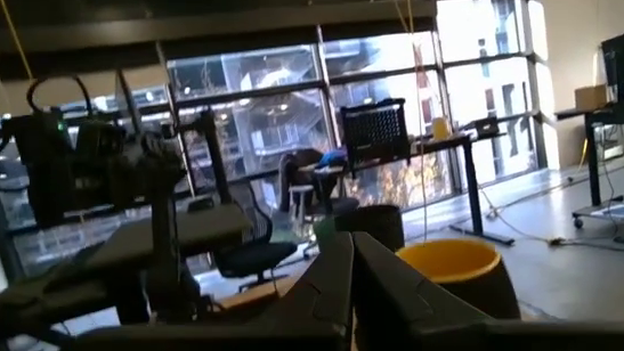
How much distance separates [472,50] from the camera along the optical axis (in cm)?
495.6

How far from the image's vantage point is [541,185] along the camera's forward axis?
4719 mm

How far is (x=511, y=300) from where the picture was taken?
0.277 meters

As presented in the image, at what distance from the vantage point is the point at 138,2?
3596mm

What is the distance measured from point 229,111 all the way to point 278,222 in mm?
1299

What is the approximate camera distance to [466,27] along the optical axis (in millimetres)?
4879

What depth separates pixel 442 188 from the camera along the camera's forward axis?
4.700 m

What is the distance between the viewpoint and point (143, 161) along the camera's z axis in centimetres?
47.1

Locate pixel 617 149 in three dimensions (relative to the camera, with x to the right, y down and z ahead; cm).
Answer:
(375.6, -31.6, 444.7)

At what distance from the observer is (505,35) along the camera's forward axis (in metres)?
5.094

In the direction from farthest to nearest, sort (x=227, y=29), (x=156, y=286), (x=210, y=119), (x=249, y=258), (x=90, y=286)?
(x=227, y=29)
(x=249, y=258)
(x=210, y=119)
(x=90, y=286)
(x=156, y=286)

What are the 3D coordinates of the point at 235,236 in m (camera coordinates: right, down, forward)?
(-0.231, 0.186, 1.127)

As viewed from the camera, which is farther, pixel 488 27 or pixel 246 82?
pixel 488 27

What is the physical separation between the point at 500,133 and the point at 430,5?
227.6 centimetres

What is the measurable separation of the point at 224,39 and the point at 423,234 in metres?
2.930

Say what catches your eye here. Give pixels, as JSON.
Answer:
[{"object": "mug", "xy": [451, 277]}]

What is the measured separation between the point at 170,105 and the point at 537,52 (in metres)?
4.777

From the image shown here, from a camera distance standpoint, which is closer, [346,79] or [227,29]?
[227,29]
